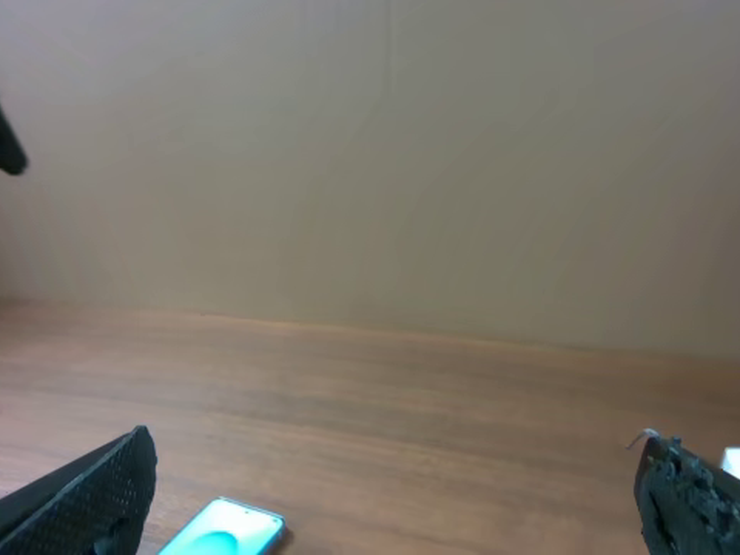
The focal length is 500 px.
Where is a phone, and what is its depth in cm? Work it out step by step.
Location: (233, 529)
Opposite edges: (185, 526), (284, 526)
Size in pixels = 284 - 185 = 99 px
Real size: about 7.3 cm
Depth = focal length * real size / size in pixels = 500 * 7.3 / 99 = 36.9 cm
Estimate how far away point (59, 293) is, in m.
0.873
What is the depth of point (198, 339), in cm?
69.5
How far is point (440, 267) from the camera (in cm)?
64.7
